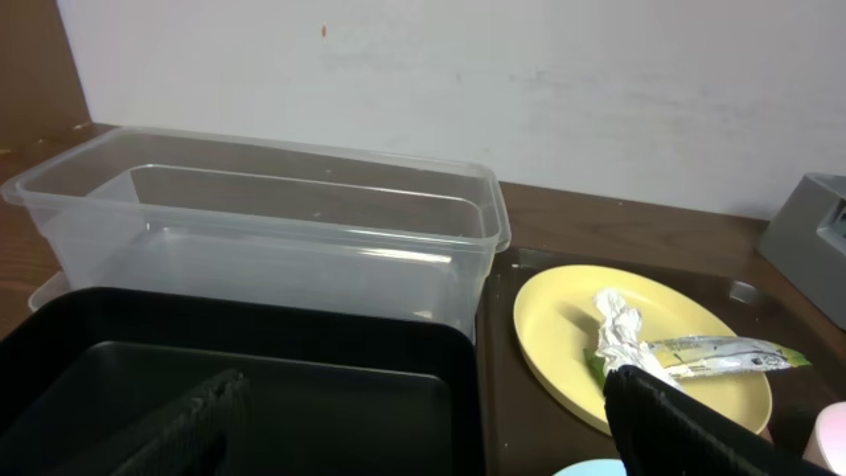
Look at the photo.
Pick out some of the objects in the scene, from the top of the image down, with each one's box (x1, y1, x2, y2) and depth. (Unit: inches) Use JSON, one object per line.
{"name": "clear plastic container", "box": [3, 128, 510, 336], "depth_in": 10.1}
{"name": "gray plastic device", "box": [757, 173, 846, 329], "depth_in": 18.2}
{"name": "brown serving tray", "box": [477, 249, 846, 476], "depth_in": 10.6}
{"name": "yellow plate", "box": [514, 266, 772, 434], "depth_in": 14.3}
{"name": "black plastic tray", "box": [0, 288, 484, 475], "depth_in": 10.9}
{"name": "crumpled white tissue", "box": [594, 288, 681, 390], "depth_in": 11.5}
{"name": "crumpled plastic wrapper", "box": [648, 336, 810, 379], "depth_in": 11.6}

